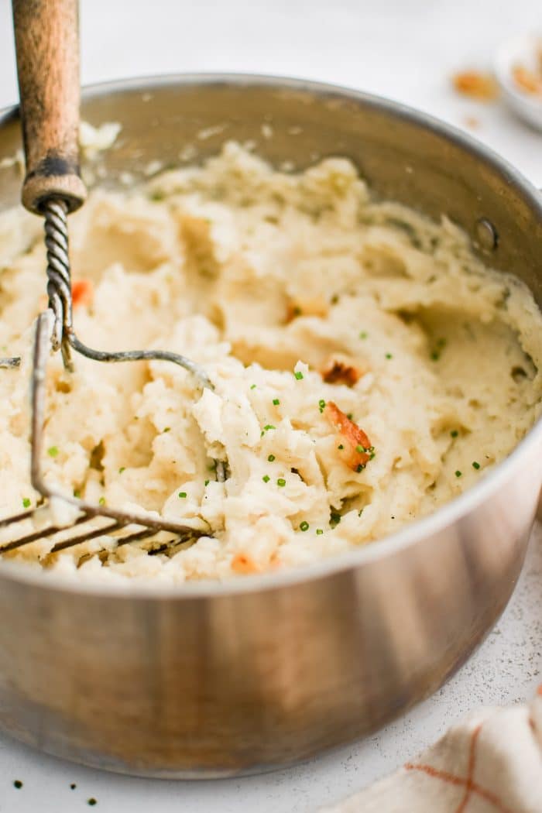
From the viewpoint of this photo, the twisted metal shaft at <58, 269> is 19.7 in away.
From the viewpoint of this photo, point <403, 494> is 19.7 in away.
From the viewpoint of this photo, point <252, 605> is 15.3 in away.
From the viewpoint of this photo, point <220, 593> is 15.1 in away.
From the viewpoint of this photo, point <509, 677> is 19.1 in away.
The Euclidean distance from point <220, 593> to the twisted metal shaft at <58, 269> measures 6.8 in.
